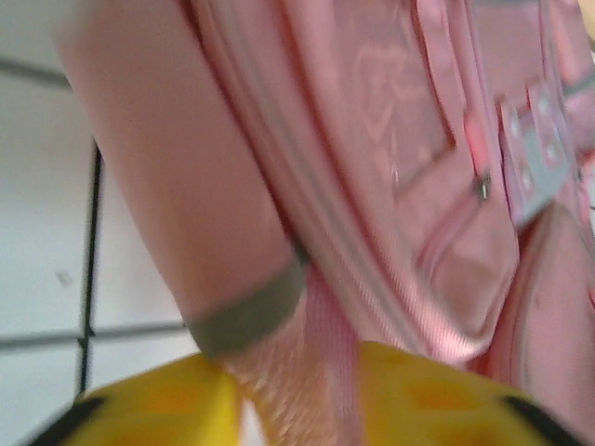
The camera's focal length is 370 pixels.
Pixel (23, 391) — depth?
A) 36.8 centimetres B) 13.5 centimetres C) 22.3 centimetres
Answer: B) 13.5 centimetres
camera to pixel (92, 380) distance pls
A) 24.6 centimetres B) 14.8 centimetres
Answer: B) 14.8 centimetres
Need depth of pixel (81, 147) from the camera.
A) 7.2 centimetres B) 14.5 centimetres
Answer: B) 14.5 centimetres
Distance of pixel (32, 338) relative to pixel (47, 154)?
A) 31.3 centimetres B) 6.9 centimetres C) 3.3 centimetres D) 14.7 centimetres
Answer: B) 6.9 centimetres
